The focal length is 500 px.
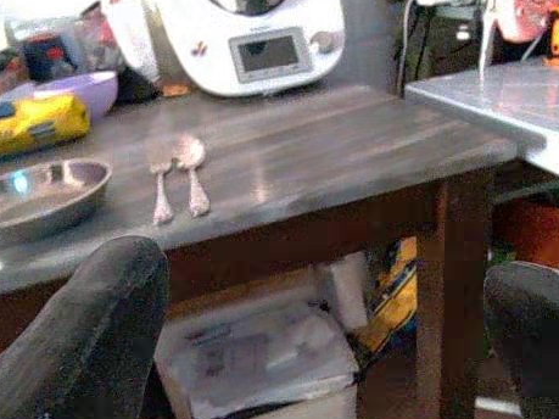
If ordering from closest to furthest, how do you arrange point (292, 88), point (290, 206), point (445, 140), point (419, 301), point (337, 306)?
point (290, 206) < point (445, 140) < point (419, 301) < point (292, 88) < point (337, 306)

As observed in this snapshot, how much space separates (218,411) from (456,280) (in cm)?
49.1

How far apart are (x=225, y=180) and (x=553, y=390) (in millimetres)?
457

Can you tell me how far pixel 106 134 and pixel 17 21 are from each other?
35.1 cm

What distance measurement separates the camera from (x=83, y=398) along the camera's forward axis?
6.4 cm

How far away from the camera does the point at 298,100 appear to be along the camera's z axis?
0.776 m

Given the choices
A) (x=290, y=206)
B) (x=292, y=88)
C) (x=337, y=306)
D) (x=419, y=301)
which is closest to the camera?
(x=290, y=206)

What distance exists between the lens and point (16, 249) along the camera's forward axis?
448mm

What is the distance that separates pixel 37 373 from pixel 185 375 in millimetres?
918

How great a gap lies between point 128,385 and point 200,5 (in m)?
0.830

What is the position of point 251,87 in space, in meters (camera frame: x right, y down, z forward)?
(-0.043, -0.190, 0.790)

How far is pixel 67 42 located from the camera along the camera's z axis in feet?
3.094

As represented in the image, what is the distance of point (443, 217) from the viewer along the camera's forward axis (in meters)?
0.531

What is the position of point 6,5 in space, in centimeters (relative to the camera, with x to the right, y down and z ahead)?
(-48.8, -36.4, 92.4)

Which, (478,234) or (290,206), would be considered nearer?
(290,206)

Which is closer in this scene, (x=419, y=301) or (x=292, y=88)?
(x=419, y=301)

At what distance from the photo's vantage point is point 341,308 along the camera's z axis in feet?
3.342

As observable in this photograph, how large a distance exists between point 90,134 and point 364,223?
18.71 inches

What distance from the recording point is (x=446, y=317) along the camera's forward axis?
60.4 cm

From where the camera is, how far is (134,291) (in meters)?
0.083

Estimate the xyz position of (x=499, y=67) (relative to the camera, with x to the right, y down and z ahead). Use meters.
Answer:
(0.359, -0.230, 0.811)

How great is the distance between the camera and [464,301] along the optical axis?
599 mm

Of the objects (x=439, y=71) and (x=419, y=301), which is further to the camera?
(x=439, y=71)
